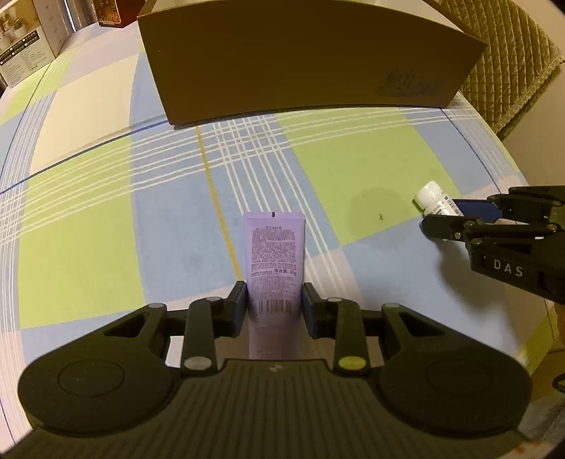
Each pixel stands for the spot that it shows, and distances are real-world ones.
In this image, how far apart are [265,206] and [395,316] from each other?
13.5 centimetres

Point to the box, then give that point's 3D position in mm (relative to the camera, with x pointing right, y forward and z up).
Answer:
(311,60), at (29, 189, 138)

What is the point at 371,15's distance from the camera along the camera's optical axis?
149 mm

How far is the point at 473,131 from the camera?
0.261 meters

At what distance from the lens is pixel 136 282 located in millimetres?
168

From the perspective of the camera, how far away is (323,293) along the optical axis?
17.3cm

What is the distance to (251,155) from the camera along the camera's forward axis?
21.9 cm

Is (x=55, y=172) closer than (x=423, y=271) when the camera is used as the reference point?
No

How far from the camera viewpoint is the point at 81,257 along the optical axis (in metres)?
0.172

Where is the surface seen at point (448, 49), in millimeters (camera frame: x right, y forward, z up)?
(174, 179, 177)

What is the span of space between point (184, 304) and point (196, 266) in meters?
0.028

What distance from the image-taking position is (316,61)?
0.191 m

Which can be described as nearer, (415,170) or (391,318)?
(391,318)

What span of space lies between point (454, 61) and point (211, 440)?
1.106 feet

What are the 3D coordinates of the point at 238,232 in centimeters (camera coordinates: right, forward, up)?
(-2.7, 18.9, -0.6)

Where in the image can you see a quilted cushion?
(505, 53)

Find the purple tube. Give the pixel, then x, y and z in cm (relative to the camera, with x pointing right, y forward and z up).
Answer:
(274, 261), at (-0.1, 15.2, -2.1)

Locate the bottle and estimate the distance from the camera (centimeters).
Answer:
(436, 200), 18.2 centimeters

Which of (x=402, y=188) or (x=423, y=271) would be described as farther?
(x=402, y=188)

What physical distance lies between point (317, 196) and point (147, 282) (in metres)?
0.144

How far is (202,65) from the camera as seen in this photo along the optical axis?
17.2 centimetres
